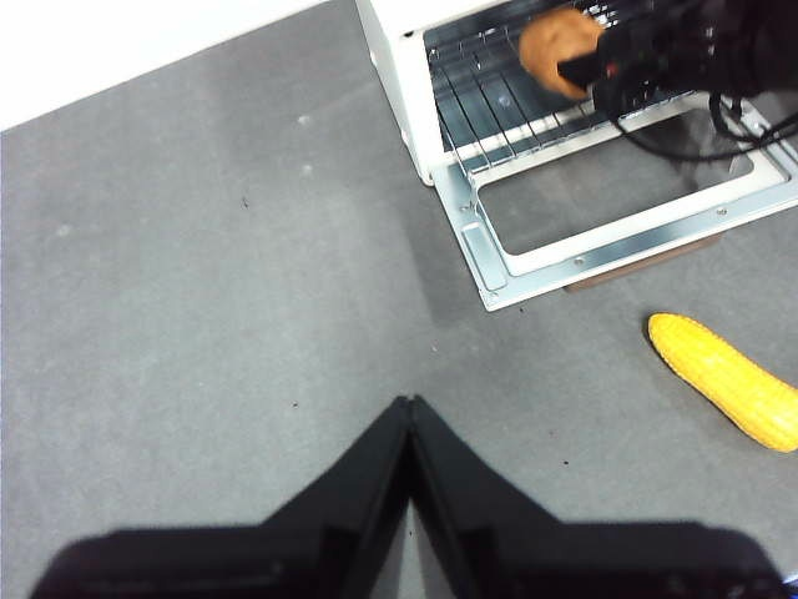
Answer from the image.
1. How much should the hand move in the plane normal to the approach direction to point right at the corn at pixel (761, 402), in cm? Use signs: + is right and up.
(24, -13)
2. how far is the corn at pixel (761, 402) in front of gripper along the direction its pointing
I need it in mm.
241
